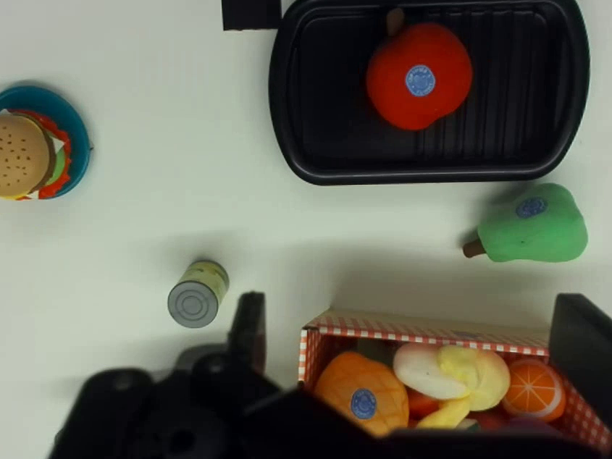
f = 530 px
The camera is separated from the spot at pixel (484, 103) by 46.1 cm.
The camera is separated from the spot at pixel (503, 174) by 45.4 cm.
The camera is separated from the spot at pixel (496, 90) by 45.8 cm.
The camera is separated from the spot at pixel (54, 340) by 51.9 cm.
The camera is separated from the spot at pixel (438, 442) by 9.3 cm.
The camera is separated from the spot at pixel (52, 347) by 52.1 cm.
